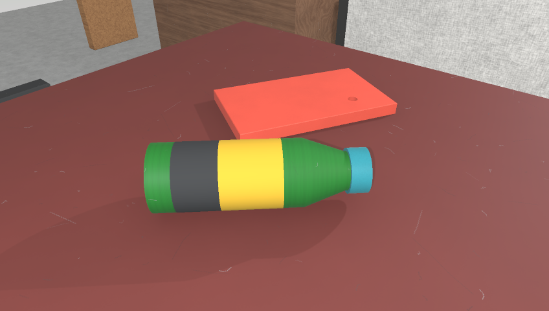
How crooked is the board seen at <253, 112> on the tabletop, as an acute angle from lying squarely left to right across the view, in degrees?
21
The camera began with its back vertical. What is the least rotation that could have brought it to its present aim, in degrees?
35
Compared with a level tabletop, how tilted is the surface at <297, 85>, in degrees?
0
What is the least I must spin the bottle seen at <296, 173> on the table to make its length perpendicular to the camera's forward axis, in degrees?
3
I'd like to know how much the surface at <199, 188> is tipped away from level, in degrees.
70
